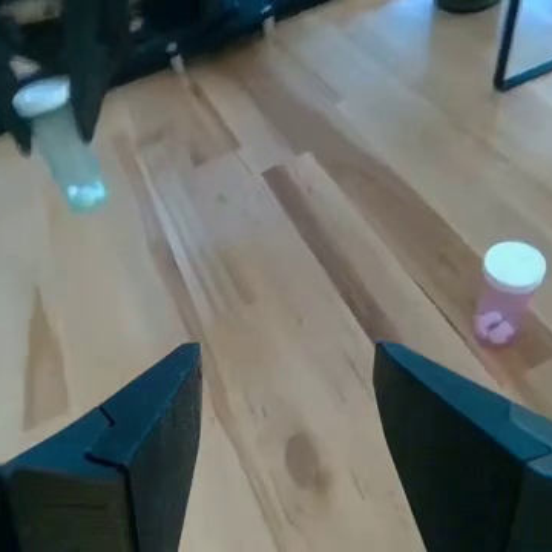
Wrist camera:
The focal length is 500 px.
[request] The distance from the gripper fingertips to the pink bottle at x=512, y=259 is what?
Options: 103 millimetres | 169 millimetres
[reply] 169 millimetres
